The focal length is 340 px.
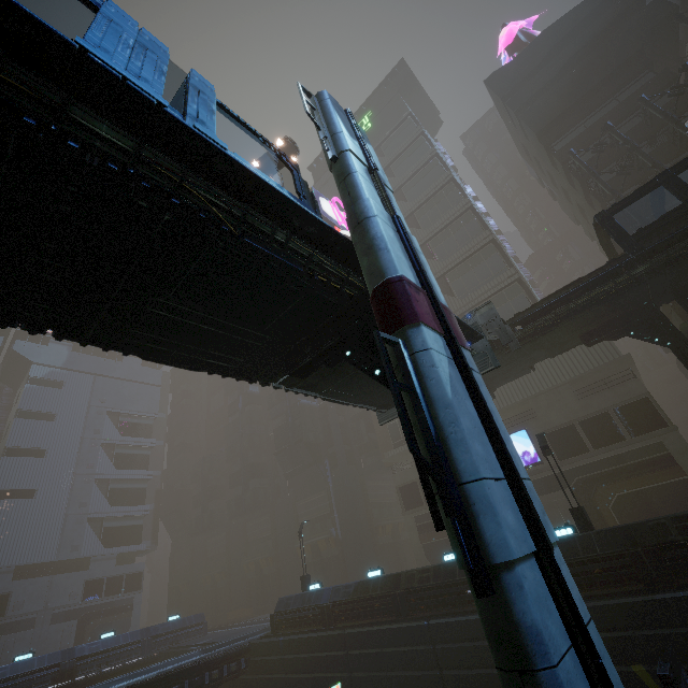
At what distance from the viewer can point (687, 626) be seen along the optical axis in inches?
464

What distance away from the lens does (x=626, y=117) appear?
94.4ft

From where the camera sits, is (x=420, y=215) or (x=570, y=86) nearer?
(x=570, y=86)

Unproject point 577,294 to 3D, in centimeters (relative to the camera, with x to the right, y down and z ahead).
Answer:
(1171, -250, 1723)

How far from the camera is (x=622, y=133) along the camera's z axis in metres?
28.7

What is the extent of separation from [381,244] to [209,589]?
66.7 metres

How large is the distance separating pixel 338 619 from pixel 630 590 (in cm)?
1624

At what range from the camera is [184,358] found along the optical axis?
8.67 metres

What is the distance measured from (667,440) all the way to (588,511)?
7436mm

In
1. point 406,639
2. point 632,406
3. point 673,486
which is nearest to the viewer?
point 406,639

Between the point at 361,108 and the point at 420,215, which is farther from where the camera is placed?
the point at 361,108

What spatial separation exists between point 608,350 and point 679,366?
1123 cm

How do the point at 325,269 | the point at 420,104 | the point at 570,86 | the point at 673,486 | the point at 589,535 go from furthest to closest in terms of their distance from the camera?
the point at 420,104 > the point at 570,86 > the point at 673,486 > the point at 589,535 > the point at 325,269

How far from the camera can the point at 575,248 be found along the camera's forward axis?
67938 mm

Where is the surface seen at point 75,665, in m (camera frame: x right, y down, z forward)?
(-22.18, 26.63, 28.45)

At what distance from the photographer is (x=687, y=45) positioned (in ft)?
110

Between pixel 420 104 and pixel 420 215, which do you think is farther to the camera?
pixel 420 104

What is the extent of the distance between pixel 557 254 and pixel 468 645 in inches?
2930

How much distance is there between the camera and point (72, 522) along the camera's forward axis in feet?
171

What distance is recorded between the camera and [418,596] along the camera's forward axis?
60.6 ft

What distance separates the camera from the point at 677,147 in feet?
83.6

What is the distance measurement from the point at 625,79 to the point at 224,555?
247 feet

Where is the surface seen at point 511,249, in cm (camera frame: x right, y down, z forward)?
(3055, -1719, 6288)
